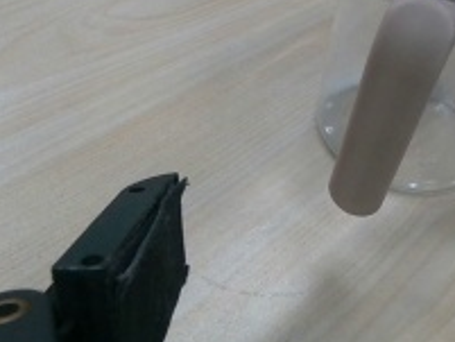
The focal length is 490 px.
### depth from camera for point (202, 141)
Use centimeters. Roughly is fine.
20

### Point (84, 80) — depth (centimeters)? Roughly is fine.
23

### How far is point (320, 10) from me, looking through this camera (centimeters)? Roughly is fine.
27

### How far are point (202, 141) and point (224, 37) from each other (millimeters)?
73

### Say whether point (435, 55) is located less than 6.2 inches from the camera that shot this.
Yes.

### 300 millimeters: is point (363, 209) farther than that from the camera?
No.

